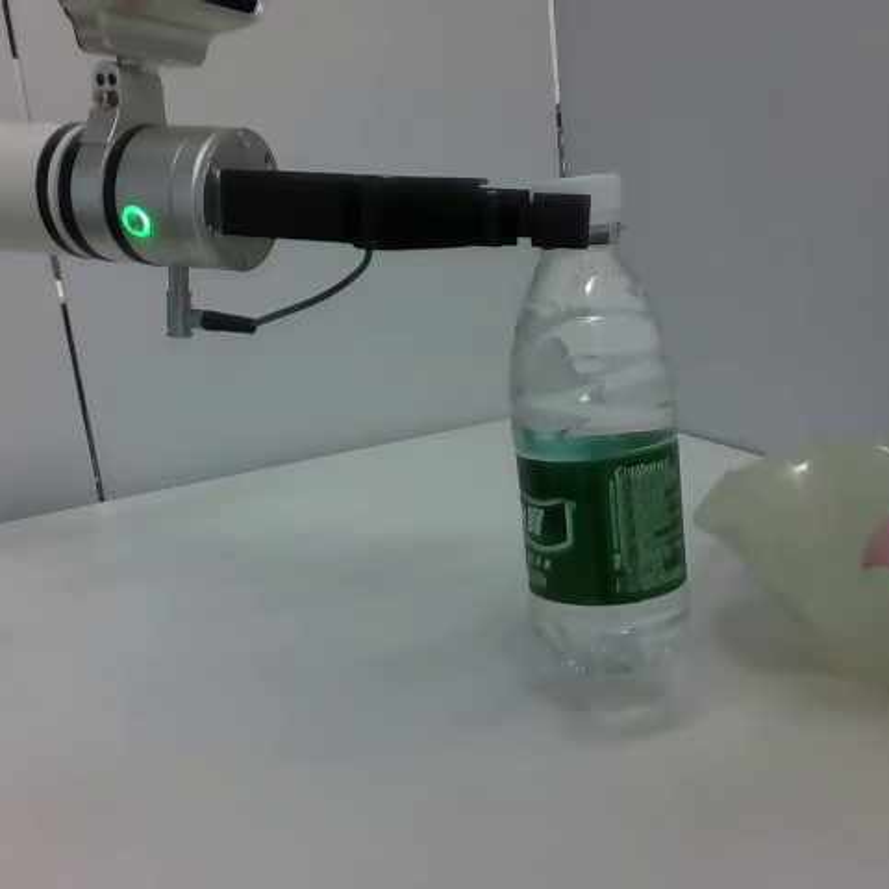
How far should the jaws open to grab the bottle near column 591, row 380 in centimeters? Number only.
5.7
How far away does the bottle near column 591, row 380 sit from the point where this was shot in centimeters? Number only.
39.4
From end to end, how long is the bottle near column 591, row 380 in centimeters? Number only.
20.3
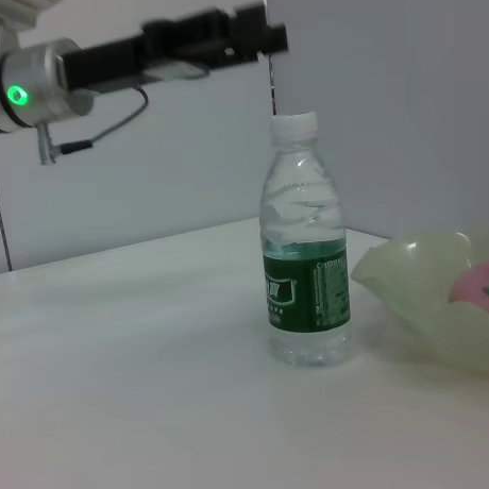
How far away does the bottle near column 301, row 215 sit from the point where this was shot in centimeters? Number only.
42.9
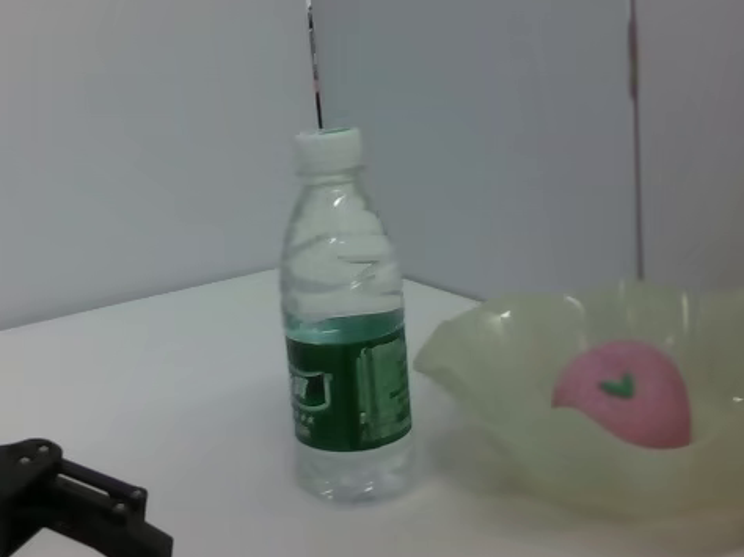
How far away does the bottle near column 342, row 295 sit from the point where this was shot in centimeters? Number only.
43.4
